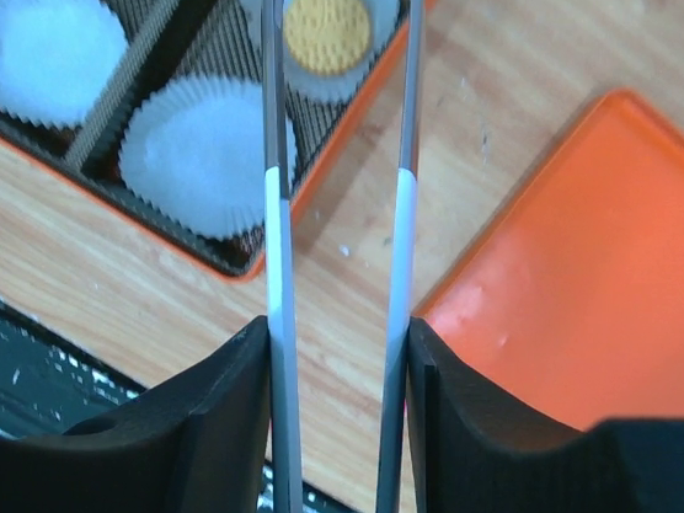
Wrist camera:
What distance separates the spot at (564, 436) from the camera?
Answer: 0.067 m.
What distance separates the spot at (74, 272) from the camera?
Answer: 0.321 m.
What distance separates the spot at (266, 406) from the camera?
Answer: 0.119 m.
What distance separates the spot at (619, 154) from the camera?
Answer: 0.309 m.
